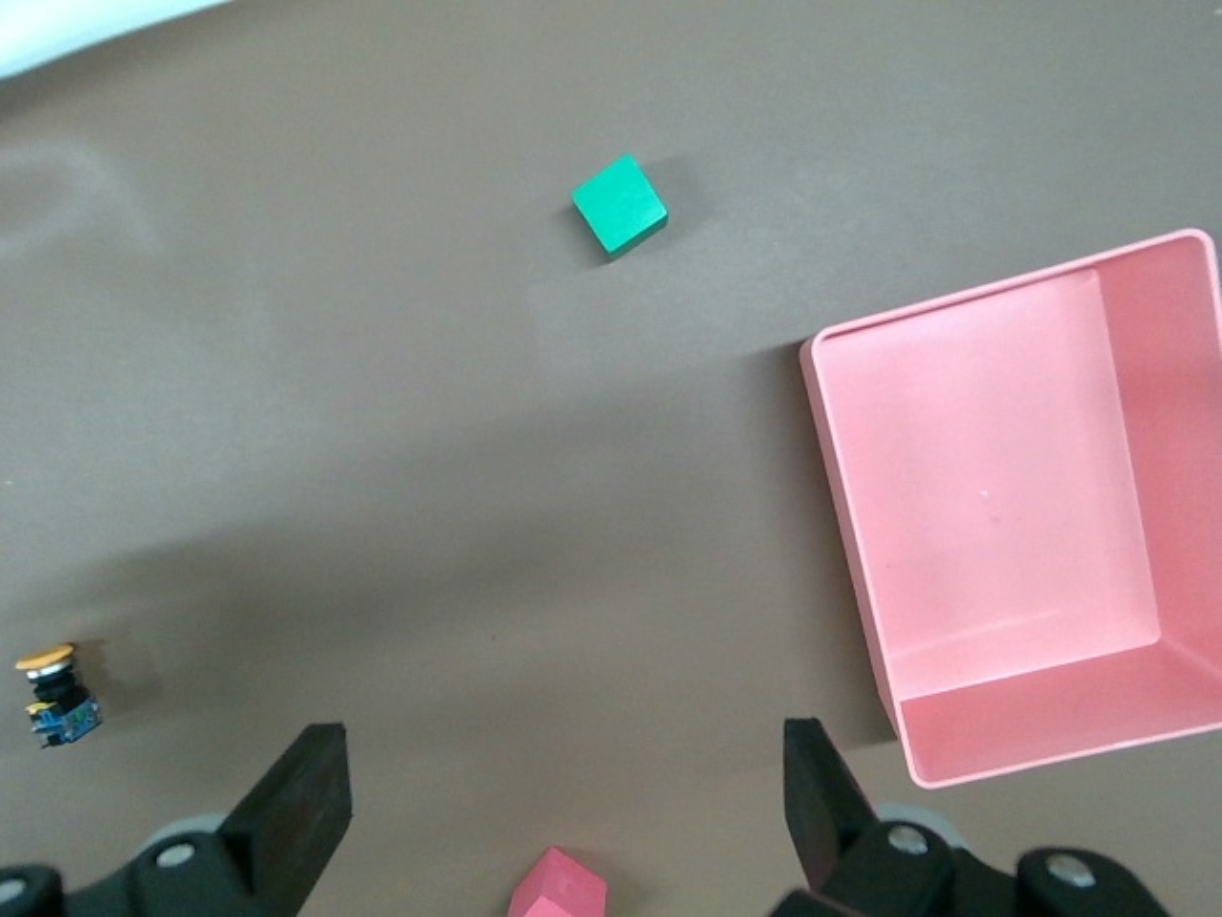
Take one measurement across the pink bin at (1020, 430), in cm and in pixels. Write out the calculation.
Physical span ≈ 32.8 cm
Edge pixels: (1003, 282), (1108, 749)
Apparent span = √((1108 − 1003)² + (749 − 282)²) = 479 px
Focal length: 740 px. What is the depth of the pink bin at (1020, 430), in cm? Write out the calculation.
Distance from the camera = focal length × physical span / apparent span = 740 × 32.8 / 479 = 50.7 cm
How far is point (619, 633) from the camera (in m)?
0.601
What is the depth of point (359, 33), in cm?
53.4
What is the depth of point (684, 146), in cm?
53.4
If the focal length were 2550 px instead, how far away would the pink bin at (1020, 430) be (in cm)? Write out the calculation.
Distance from the camera = focal length × physical span / apparent span = 2550 × 32.8 / 479 = 174.6 cm
